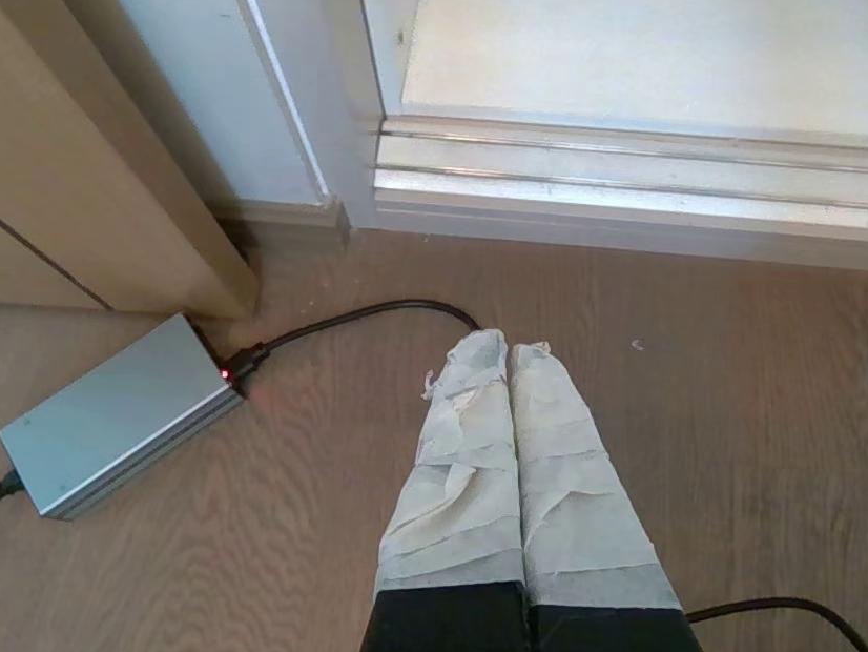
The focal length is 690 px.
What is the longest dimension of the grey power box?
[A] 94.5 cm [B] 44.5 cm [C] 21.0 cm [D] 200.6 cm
C
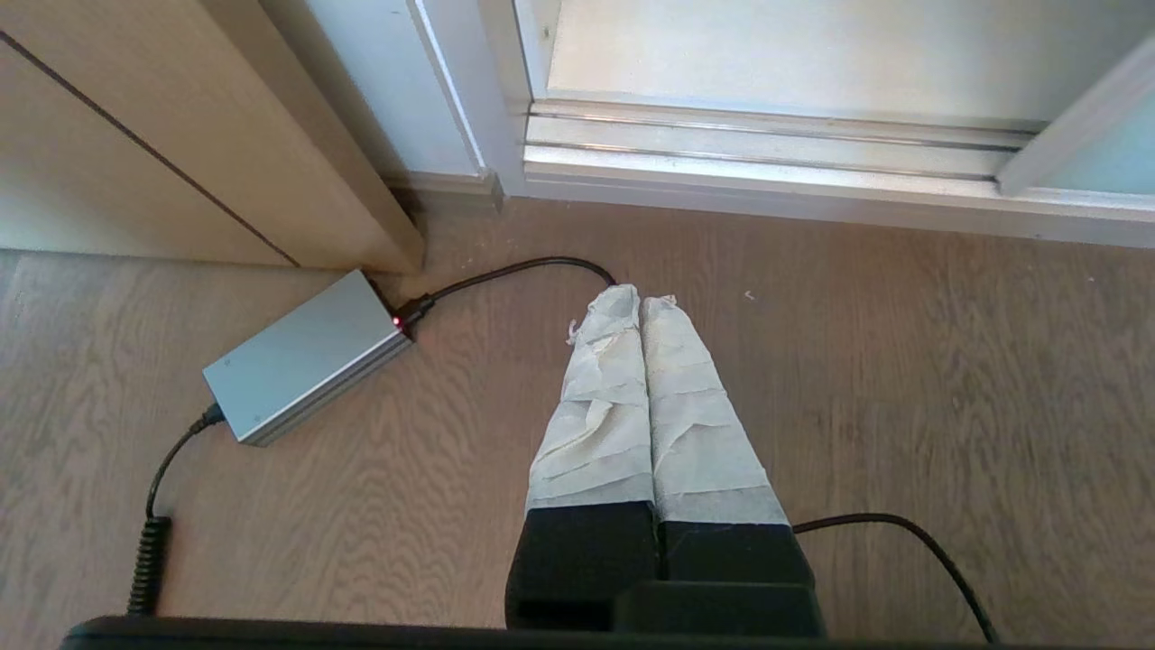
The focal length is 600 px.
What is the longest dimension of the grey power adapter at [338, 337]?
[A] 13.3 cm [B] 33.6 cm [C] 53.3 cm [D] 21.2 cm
D
